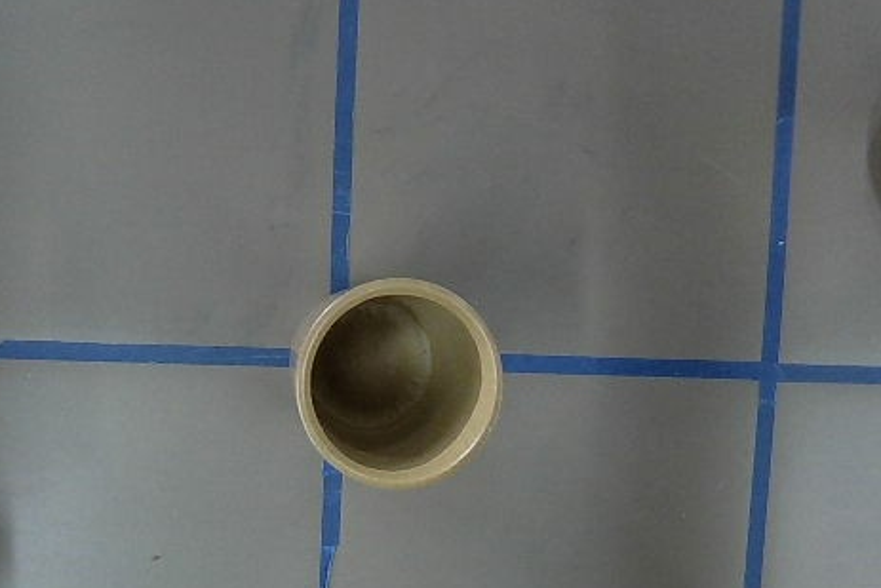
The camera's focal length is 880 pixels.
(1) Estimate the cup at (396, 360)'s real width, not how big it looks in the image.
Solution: 8.2 centimetres
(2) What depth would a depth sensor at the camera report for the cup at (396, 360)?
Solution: 45.9 centimetres
